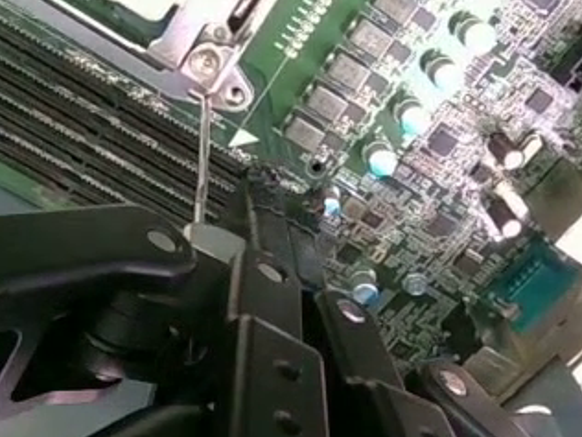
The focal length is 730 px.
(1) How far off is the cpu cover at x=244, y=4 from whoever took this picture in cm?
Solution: ~19.4cm
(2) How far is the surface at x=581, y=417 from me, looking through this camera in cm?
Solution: ~19.9cm
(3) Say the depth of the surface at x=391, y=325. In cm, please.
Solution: ~24.7cm
